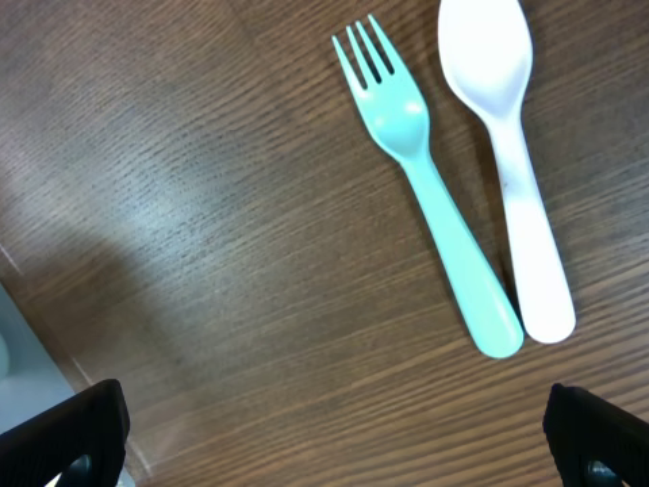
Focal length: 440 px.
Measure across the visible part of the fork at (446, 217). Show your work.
Actual span ≈ 14.2 cm
Opposite edges: (372, 67), (514, 352)
Span in pixels = √((514 - 372)² + (352 - 67)²) = 318 px
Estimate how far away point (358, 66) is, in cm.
18.1
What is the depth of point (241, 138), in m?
0.200
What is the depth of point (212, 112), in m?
0.198
